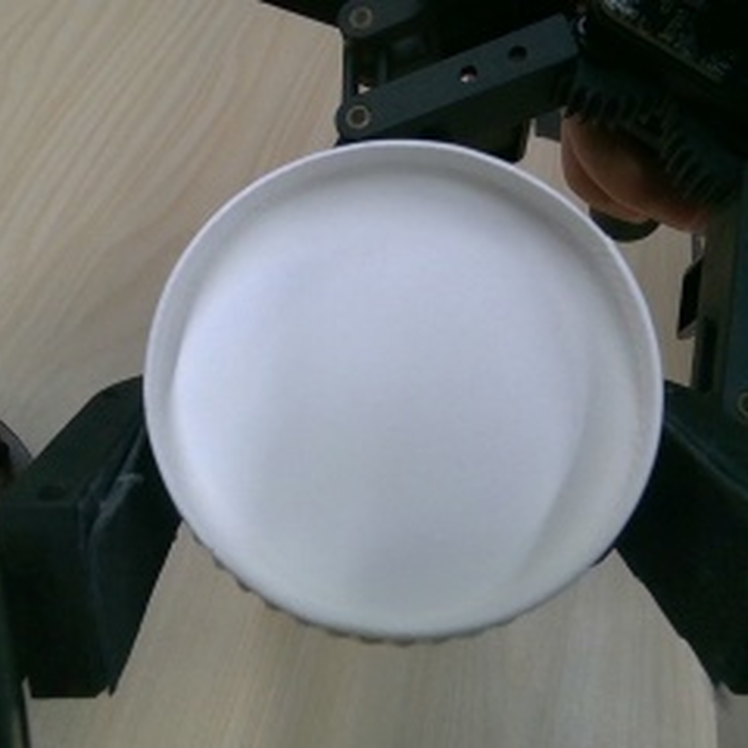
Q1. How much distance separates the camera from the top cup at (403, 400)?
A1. roughly 78mm

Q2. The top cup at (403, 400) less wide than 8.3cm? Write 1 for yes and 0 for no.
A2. 1

